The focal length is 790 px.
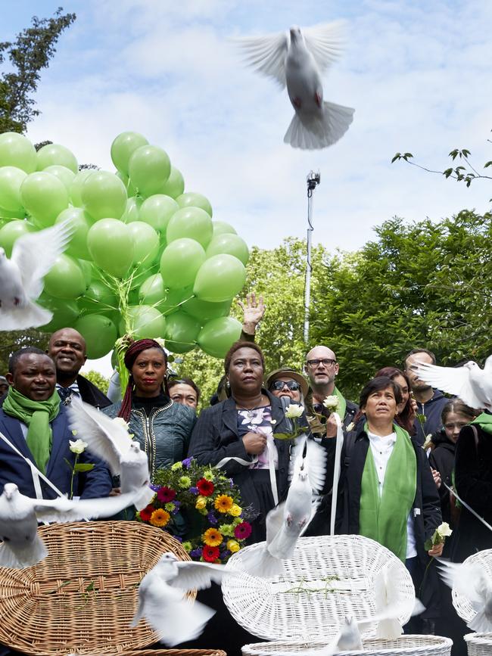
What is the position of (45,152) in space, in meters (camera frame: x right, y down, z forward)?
(-1.81, -1.58, 7.13)

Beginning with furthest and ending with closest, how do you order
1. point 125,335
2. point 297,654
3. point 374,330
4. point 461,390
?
1. point 374,330
2. point 125,335
3. point 461,390
4. point 297,654

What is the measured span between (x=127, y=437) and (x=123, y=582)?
54cm

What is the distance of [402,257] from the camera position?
62.0ft

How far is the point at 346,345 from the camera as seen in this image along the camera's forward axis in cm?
1722

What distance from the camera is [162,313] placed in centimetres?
623

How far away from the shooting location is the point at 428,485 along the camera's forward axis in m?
3.92

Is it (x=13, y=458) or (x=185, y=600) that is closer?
(x=185, y=600)

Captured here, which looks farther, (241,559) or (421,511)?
(421,511)

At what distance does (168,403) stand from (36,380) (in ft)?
2.21

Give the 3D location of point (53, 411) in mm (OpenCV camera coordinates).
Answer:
(-885, 386, 3643)

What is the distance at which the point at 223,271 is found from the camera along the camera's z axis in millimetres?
6047

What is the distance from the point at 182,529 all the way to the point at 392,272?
52.4ft

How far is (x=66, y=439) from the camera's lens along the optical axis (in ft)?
11.7

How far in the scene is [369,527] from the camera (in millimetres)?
3727

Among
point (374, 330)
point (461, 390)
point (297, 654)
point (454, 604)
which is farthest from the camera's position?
point (374, 330)

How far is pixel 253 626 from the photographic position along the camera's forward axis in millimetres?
2863

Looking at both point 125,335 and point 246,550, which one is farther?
point 125,335

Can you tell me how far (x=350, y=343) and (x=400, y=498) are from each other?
44.9 feet

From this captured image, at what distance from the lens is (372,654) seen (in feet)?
7.66

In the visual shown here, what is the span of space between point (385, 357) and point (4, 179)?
38.0 feet

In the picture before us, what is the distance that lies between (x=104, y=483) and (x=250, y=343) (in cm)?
111

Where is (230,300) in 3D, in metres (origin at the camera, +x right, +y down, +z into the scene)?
(-0.13, -0.22, 6.49)
